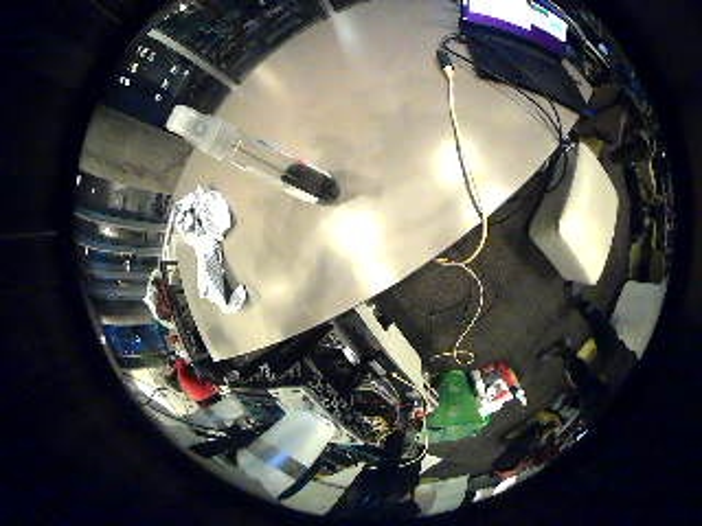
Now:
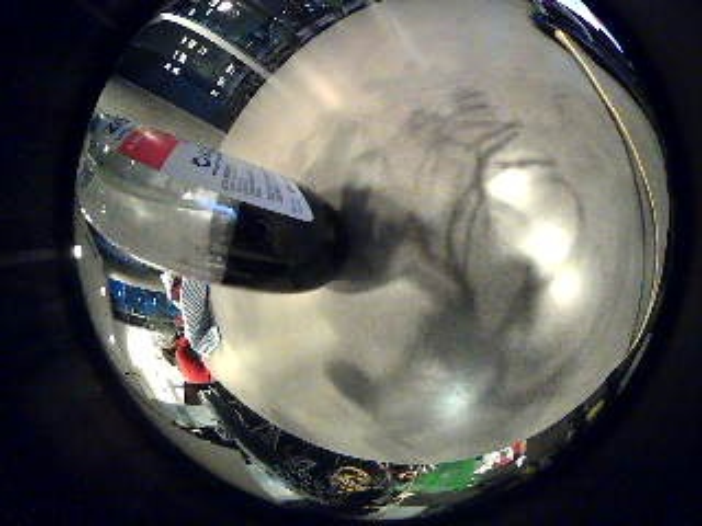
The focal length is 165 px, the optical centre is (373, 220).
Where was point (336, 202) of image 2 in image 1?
[332, 175]
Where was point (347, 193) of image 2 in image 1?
[336, 171]
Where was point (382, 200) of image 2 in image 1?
[350, 172]
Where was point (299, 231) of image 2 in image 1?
[330, 180]
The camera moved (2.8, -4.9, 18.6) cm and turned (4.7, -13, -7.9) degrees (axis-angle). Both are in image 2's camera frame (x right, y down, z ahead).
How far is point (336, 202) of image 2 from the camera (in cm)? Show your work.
Same point in image 1: (332, 175)
Lens distortion: small
With the camera's turn undone = (332, 175) rotated by (-4.7, 13, 7.9) degrees = (376, 188)
Shift in x = 376 - 336 = 40 px
Pixels from centre = 376 - 373 = 3 px
Depth = (focal length * move right - pixels from centre * move ahead) / shift = (165 * 2.8 - 3 * 18.6) / 40 = (462 - 55.8) / 40 = 406.2 / 40 = 10.2 cm
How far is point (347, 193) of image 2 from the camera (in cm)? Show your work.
Same point in image 1: (336, 171)
Lens distortion: small
With the camera's turn undone = (336, 171) rotated by (-4.7, 13, 7.9) degrees = (380, 184)
Shift in x = 380 - 347 = 33 px
Pixels from centre = 380 - 373 = 7 px
Depth = (focal length * move right - pixels from centre * move ahead) / shift = (165 * 2.8 - 7 * 18.6) / 33 = (462 - 130.2) / 33 = 331.8 / 33 = 10.1 cm
